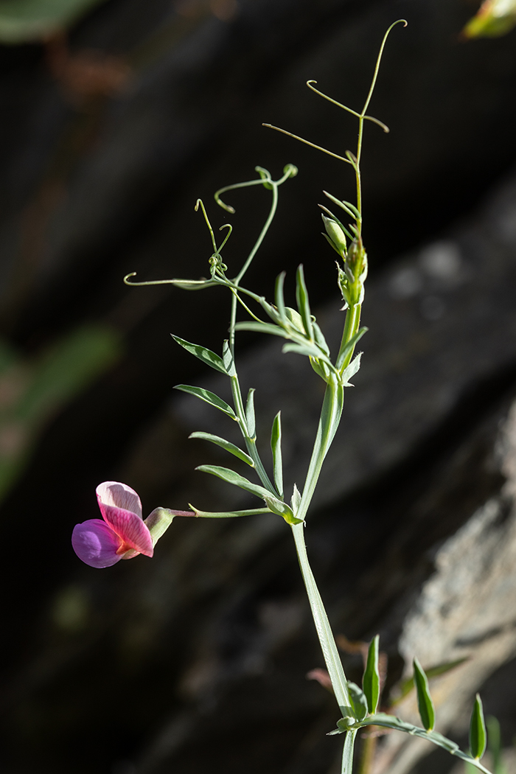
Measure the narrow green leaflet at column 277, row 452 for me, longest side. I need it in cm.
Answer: approximately 1.7 cm
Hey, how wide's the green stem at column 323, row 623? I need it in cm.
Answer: approximately 0.2 cm
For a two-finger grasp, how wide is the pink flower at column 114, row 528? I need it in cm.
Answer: approximately 1.4 cm
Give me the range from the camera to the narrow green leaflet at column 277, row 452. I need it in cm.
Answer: approximately 16.2 cm
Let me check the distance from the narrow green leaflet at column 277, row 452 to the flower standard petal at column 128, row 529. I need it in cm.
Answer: approximately 3.3 cm
